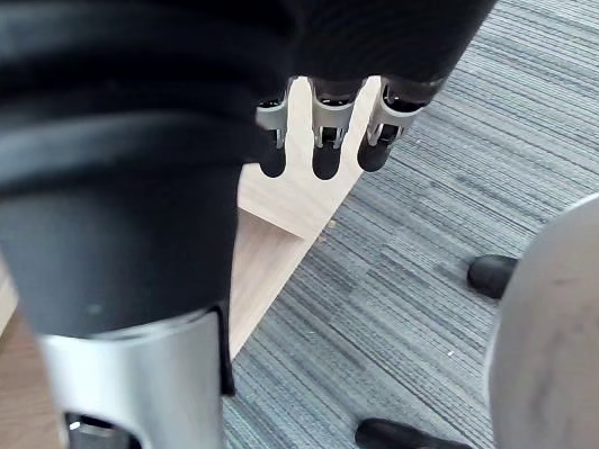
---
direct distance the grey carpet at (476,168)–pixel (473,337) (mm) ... 289
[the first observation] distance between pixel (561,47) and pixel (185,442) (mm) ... 803
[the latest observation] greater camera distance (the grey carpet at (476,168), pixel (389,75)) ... grey carpet at (476,168)
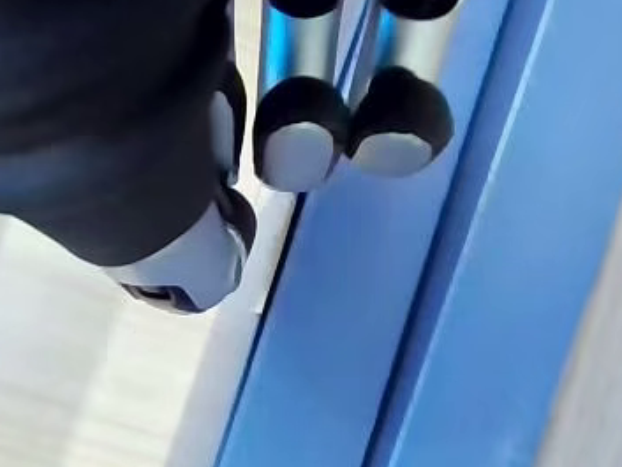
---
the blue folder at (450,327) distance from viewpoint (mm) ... 138
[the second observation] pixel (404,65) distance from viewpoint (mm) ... 123
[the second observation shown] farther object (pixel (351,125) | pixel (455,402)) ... pixel (455,402)
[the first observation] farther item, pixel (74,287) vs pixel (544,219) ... pixel (544,219)
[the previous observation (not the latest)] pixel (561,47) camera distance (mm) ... 616
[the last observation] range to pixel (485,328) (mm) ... 140
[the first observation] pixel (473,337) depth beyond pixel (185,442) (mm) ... 499
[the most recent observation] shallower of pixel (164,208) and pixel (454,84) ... pixel (164,208)
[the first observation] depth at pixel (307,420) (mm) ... 615
